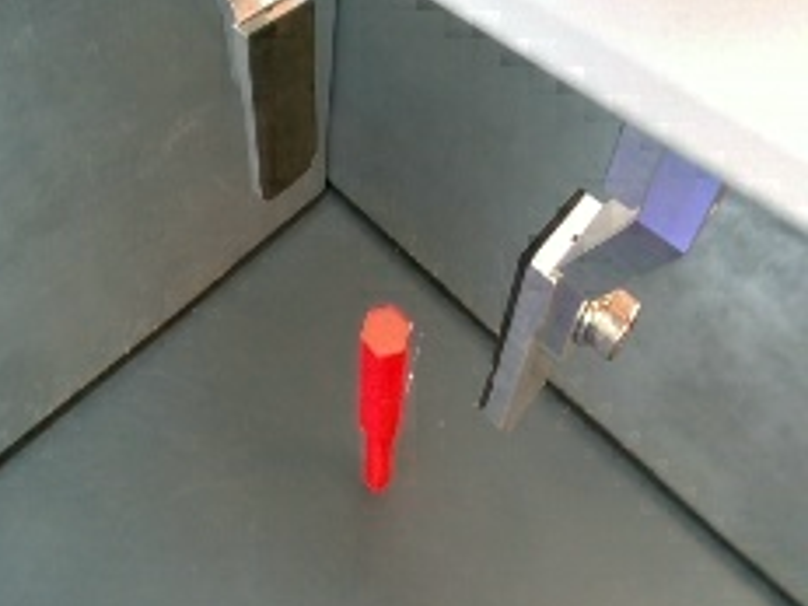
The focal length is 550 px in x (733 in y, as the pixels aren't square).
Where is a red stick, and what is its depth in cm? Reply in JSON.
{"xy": [379, 394], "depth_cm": 25.5}
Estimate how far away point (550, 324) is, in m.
0.114
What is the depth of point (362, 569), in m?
0.301
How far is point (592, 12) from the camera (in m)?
0.066
